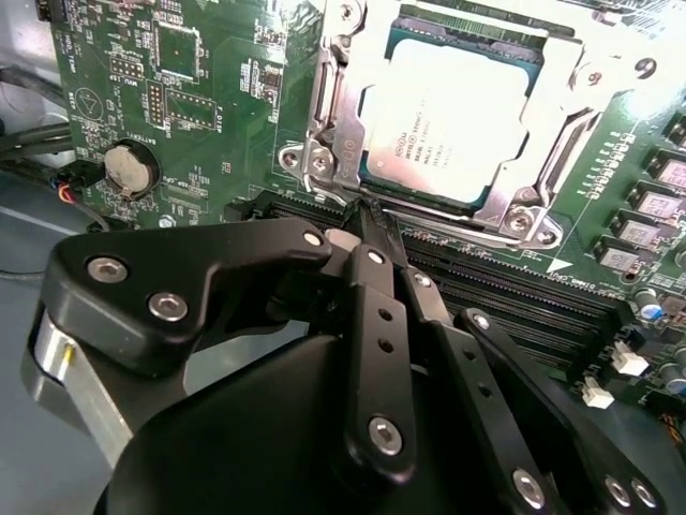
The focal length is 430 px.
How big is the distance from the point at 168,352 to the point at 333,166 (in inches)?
3.72

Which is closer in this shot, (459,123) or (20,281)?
(459,123)

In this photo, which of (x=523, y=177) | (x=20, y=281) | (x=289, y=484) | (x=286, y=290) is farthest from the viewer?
(x=20, y=281)

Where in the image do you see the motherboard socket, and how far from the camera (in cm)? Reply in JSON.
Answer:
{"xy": [333, 119], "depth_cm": 13.8}

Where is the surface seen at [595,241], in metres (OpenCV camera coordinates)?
(0.087, -0.004, 0.144)

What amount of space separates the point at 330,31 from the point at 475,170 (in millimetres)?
61

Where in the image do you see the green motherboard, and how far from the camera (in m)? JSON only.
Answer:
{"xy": [205, 97], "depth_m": 0.152}

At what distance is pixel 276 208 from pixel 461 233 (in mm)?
70

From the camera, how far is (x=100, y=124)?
17.1 cm

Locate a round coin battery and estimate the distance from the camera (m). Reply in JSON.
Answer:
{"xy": [130, 167], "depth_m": 0.170}

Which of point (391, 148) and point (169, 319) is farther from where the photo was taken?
point (391, 148)

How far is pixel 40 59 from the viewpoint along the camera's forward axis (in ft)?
0.588

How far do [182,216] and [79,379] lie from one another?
12.4 cm

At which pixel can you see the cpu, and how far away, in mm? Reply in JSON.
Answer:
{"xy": [445, 119], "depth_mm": 127}

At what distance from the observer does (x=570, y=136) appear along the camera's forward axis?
12.4cm

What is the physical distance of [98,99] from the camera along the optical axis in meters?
0.164

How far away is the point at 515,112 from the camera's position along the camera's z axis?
0.122 meters

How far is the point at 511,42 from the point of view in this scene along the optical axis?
114mm

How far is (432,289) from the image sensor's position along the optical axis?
0.126m

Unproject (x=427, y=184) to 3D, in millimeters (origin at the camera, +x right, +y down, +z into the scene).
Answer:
(28, -23, 140)

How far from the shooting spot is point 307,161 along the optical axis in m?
0.150
